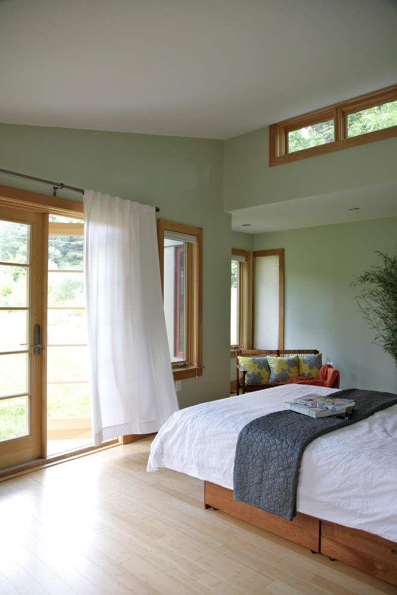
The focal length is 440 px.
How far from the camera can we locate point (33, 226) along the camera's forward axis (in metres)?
3.60

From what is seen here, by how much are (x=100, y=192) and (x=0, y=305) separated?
1.30 m

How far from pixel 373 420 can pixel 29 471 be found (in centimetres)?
259

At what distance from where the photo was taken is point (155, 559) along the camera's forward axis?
7.41 ft

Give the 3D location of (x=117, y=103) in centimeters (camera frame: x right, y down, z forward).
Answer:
(-62, -149, 337)

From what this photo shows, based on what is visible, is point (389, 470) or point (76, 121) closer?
point (389, 470)

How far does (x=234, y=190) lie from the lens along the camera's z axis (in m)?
5.04

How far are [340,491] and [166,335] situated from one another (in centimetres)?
236

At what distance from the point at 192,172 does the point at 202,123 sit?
0.60m

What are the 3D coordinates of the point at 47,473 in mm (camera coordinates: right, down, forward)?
(-1175, 1377, 3412)

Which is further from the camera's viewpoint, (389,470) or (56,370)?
(56,370)

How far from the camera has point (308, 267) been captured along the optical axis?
6074 mm

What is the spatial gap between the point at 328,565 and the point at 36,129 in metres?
3.53

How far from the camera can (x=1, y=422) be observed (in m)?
3.39

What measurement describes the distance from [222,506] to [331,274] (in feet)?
12.5

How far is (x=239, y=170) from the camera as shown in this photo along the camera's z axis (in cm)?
499

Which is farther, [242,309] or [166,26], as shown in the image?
[242,309]

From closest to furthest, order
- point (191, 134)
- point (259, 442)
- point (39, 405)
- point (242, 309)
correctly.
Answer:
point (259, 442) < point (39, 405) < point (191, 134) < point (242, 309)

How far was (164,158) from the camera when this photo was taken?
177 inches

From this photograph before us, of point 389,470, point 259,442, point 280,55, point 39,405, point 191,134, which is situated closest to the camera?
point 389,470

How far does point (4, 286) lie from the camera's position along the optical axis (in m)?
3.42

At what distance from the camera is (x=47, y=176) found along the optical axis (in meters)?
3.52

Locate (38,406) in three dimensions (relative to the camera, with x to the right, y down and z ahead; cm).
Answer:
(-132, 90, 361)
